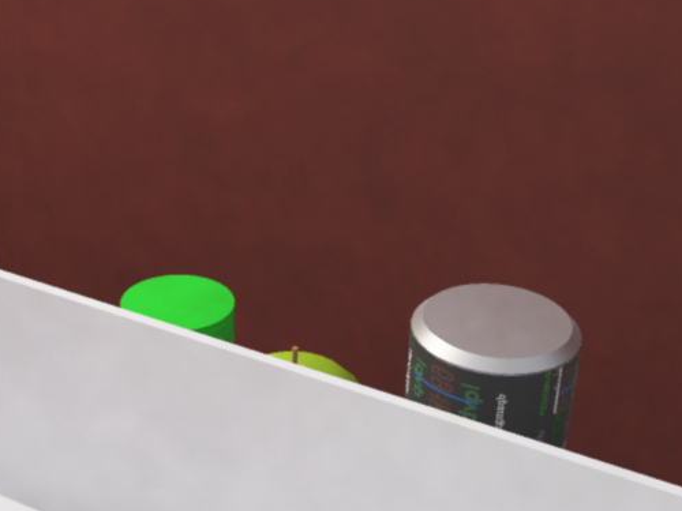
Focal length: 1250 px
Is the spot at (179, 250) out past 1600mm from the camera? Yes or no? no
How far off is the spot at (394, 491) from the spot at (19, 489)? approximately 195mm
What's the z-distance of the spot at (306, 489) from the camera? approximately 474mm
Tell me which of the spot at (19, 489) and the spot at (71, 190) is more distant from the lens. the spot at (71, 190)
